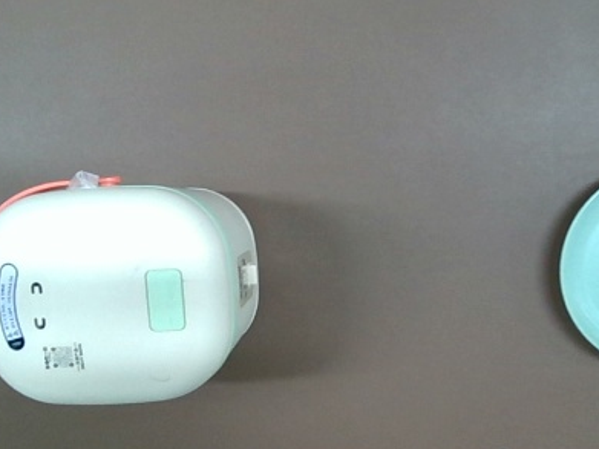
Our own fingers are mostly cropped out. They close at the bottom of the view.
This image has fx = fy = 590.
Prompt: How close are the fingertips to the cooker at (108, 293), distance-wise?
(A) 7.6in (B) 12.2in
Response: B

